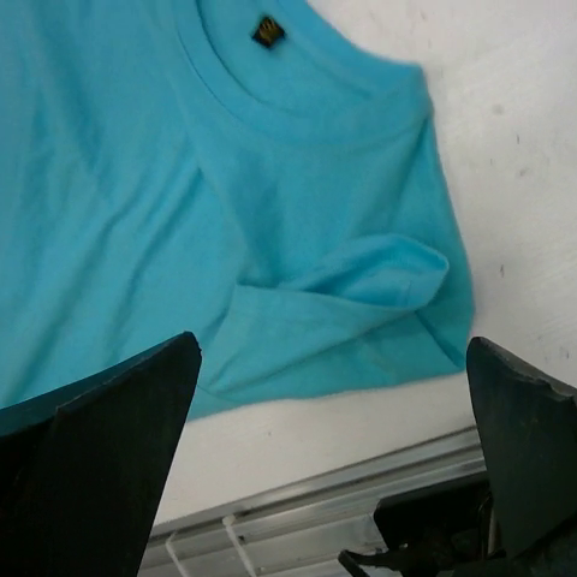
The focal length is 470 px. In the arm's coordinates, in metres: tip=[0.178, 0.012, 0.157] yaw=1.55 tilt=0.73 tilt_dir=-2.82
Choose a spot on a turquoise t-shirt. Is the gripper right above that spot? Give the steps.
Turquoise t-shirt: at (176, 174)
Going straight down, the gripper lands at: (400, 285)
Error right in the image ≈ -0.161 m
Error up in the image ≈ 0.061 m
Image right, in the arm's axes = (cos(yaw), sin(yaw)) = (cos(1.55), sin(1.55)) = (0.021, 1.000)
Image up, in the arm's axes = (-sin(yaw), cos(yaw)) = (-1.000, 0.021)
Move = error right · image right + error up · image up = -0.161 · (0.021, 1.000) + 0.061 · (-1.000, 0.021) = (-0.064, -0.160) m
Target = tip + move = (0.178, 0.012) + (-0.064, -0.160) = (0.114, -0.148) m
Length of the move = √((-0.064)² + (-0.160)²) = 0.172 m
Lined up (within 0.02 m)? 0.172 ≥ 0.02, so no
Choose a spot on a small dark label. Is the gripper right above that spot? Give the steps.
Small dark label: at (269, 33)
Going straight down, the gripper lands at: (400, 285)
Error right in the image ≈ -0.087 m
Error up in the image ≈ 0.141 m
Image right, in the arm's axes = (cos(yaw), sin(yaw)) = (cos(1.55), sin(1.55)) = (0.021, 1.000)
Image up, in the arm's axes = (-sin(yaw), cos(yaw)) = (-1.000, 0.021)
Move = error right · image right + error up · image up = -0.087 · (0.021, 1.000) + 0.141 · (-1.000, 0.021) = (-0.143, -0.084) m
Target = tip + move = (0.178, 0.012) + (-0.143, -0.084) = (0.035, -0.072) m
Length of the move = √((-0.143)² + (-0.084)²) = 0.166 m
Lined up (within 0.02 m)? 0.166 ≥ 0.02, so no
